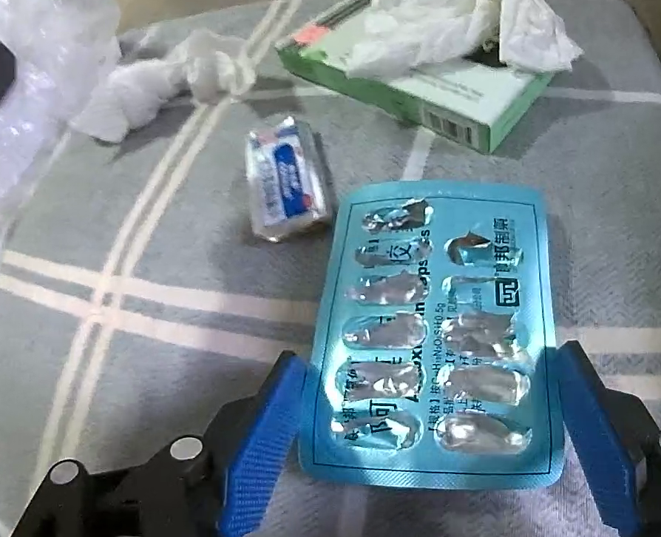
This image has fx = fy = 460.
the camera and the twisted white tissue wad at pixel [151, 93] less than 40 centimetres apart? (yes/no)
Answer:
yes
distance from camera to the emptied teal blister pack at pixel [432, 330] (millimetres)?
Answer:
121 millimetres
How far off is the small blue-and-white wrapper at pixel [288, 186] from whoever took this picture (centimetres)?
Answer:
17.4 centimetres
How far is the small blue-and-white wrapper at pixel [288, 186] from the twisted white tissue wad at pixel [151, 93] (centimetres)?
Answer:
12.8 centimetres
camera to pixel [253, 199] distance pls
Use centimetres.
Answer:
17.8 centimetres
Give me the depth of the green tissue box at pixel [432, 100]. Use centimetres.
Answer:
17.5 centimetres
